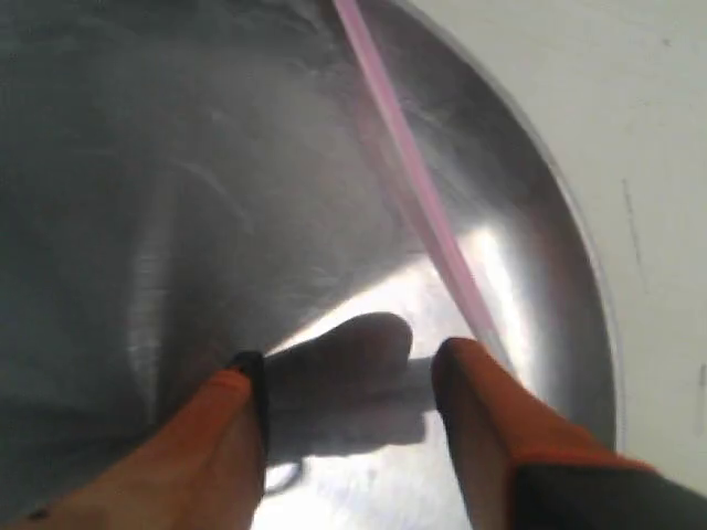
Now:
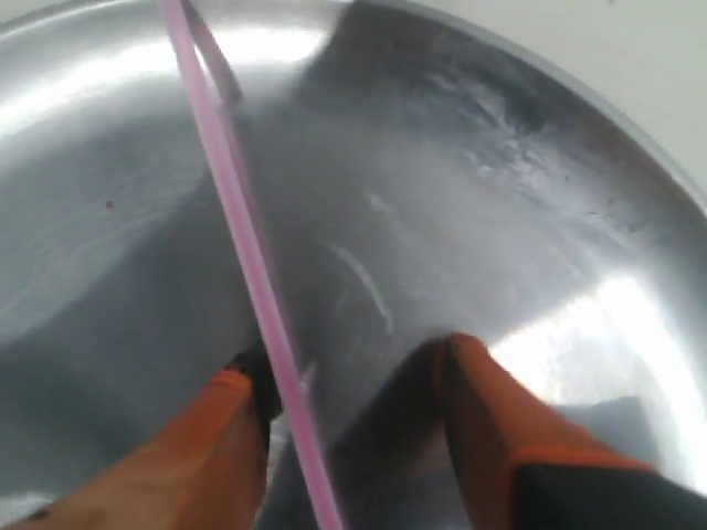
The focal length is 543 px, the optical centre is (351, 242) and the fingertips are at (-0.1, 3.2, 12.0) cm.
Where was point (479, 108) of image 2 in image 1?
[298, 16]
